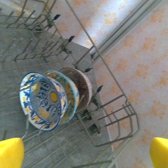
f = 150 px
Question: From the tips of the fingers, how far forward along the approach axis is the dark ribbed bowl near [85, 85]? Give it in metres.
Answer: 0.232 metres

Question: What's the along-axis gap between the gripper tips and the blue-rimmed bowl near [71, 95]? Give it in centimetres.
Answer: 19.9 centimetres

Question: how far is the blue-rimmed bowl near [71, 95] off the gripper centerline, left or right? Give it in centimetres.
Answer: Left by 3.3 centimetres

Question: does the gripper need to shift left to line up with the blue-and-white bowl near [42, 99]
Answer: Yes

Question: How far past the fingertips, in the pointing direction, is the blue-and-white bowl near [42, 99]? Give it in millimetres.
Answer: 228 millimetres

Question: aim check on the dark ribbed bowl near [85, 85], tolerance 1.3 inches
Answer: No

